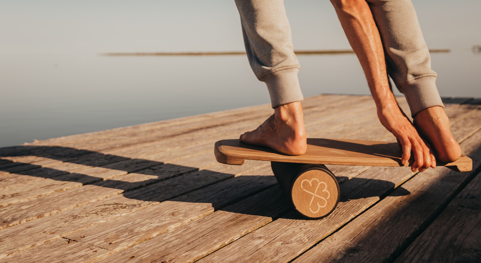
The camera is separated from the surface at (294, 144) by 1.28 m.
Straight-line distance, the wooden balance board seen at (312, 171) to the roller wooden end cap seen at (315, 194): 0.07 m.
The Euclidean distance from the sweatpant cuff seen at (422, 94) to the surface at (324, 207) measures 0.45 m.
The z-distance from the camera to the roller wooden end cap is 1.27 m.
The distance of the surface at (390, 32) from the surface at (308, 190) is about 0.55 m.
